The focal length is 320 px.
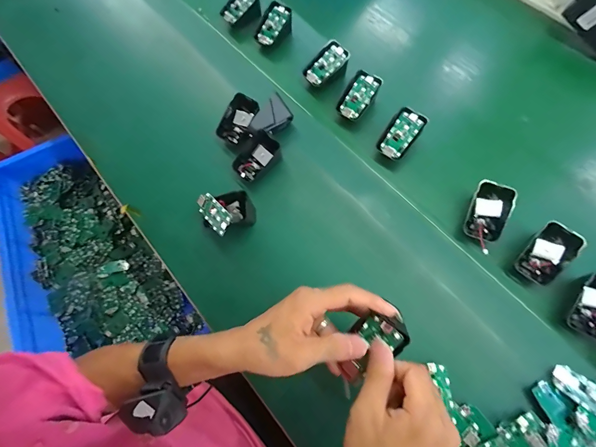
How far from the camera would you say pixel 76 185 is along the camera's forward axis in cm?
86.0

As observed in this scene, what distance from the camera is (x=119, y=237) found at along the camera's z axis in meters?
0.831

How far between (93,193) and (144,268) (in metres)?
0.250

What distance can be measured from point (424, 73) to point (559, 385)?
910 millimetres

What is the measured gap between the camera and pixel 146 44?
26.10 inches

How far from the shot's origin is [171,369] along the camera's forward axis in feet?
0.999

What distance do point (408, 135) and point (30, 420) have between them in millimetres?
489

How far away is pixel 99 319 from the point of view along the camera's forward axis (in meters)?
0.745

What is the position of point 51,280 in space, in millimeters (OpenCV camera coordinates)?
(-605, 141, 778)

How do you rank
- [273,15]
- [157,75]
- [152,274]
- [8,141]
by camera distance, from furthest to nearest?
[8,141] > [152,274] > [157,75] > [273,15]

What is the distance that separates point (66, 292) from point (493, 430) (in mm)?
882

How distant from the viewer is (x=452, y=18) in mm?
878

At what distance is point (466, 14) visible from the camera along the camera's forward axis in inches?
34.28

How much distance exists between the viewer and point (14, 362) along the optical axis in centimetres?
29.3

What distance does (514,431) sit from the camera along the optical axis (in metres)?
0.320

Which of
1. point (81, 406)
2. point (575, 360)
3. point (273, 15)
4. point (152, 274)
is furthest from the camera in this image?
point (152, 274)

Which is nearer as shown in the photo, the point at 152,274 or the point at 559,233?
the point at 559,233

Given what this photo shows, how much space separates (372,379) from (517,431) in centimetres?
18.5

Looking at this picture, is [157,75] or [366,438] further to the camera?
[157,75]

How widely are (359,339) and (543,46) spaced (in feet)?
2.133

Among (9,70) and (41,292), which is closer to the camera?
(41,292)

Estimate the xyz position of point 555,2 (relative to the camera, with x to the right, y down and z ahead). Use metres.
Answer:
(0.415, -0.355, 0.511)

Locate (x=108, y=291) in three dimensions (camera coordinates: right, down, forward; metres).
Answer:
(-0.455, 0.164, 0.764)
